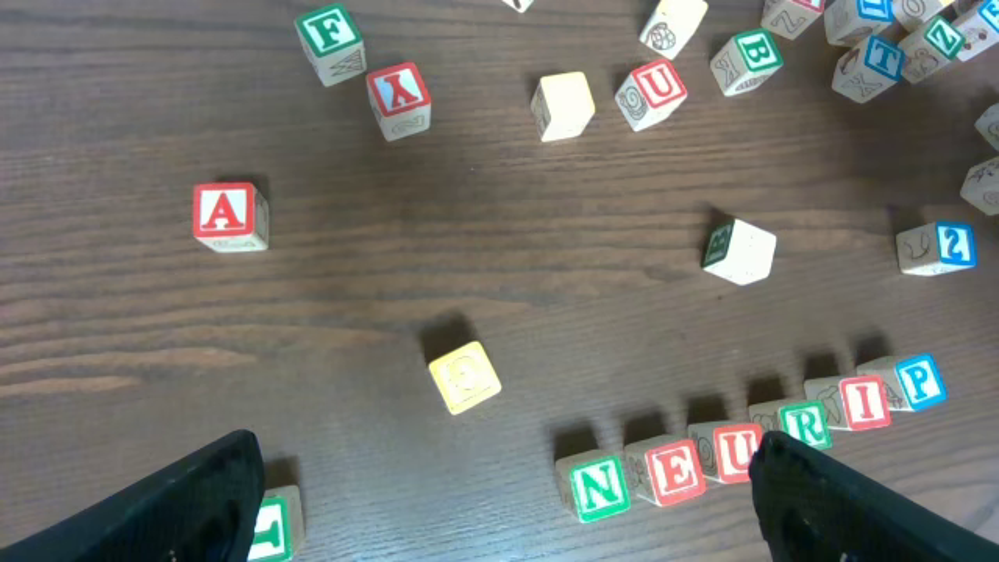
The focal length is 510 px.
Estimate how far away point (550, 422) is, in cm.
30.3
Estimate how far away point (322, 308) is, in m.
0.294
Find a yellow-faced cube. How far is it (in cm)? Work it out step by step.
Pixel: (465, 380)
Opposite edges: (452, 351), (478, 403)
Size in the image = sqrt((478 - 452)^2 + (403 - 351)^2) = 58 px
True size: about 3.0 cm
Depth = focal length * true size / size in the image = 510 * 3.0 / 58 = 26.4 cm
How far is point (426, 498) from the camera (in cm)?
28.3
